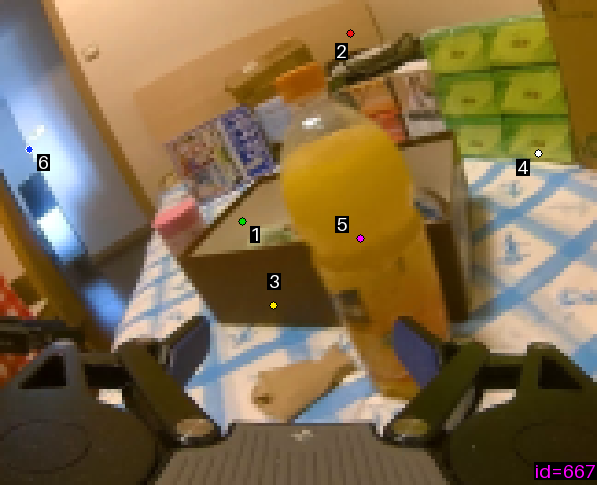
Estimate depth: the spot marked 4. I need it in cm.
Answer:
51.5
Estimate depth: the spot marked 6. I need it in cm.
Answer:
253.3
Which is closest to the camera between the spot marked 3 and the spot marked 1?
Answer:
spot marked 3
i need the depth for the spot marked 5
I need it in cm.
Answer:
22.7
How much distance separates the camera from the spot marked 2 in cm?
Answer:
175.0
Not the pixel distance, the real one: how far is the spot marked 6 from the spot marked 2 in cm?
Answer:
279.7
